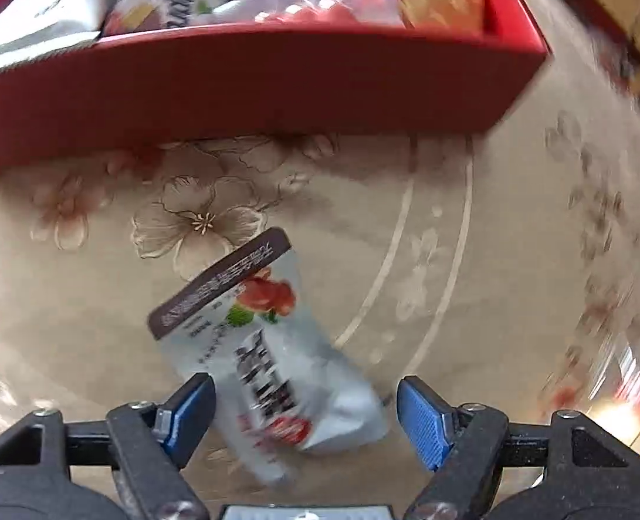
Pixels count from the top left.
**Camera distance of pixel (17, 411)?**
5.7 inches

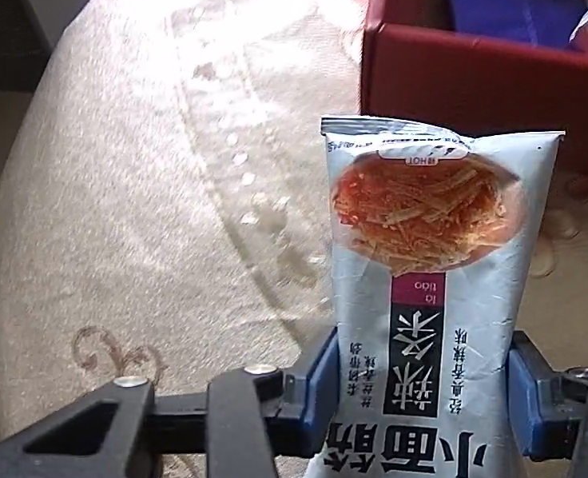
**Camera distance of pixel (129, 349)?**
8.4 inches

